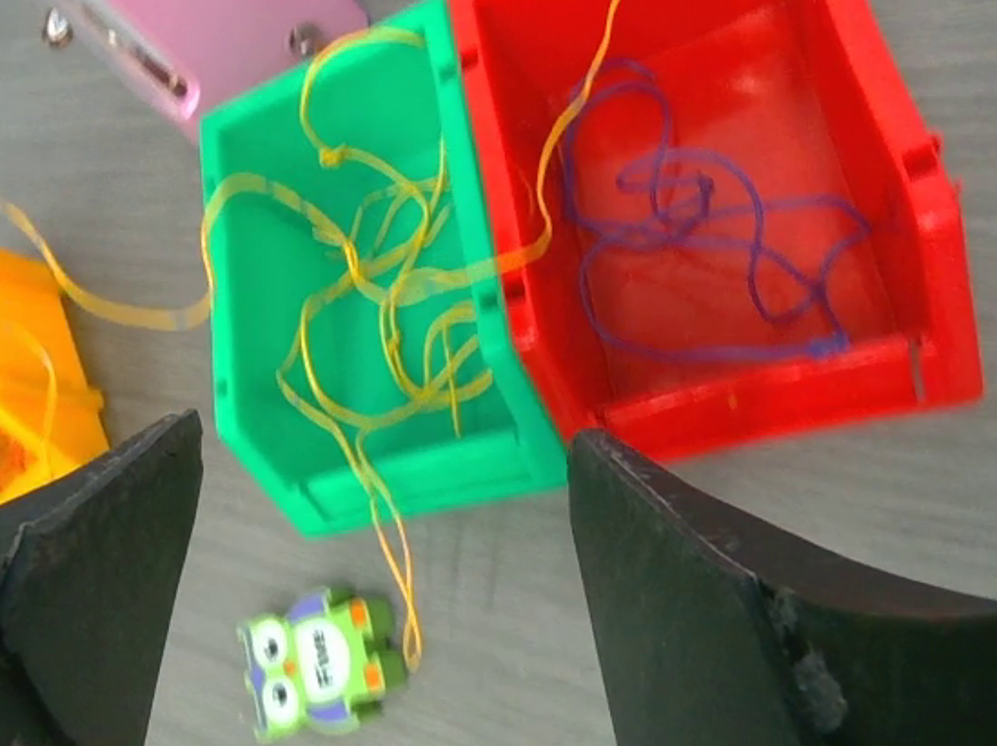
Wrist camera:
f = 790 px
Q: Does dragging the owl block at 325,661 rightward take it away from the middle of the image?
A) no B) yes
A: A)
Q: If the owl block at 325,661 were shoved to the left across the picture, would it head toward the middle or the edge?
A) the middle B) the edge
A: B)
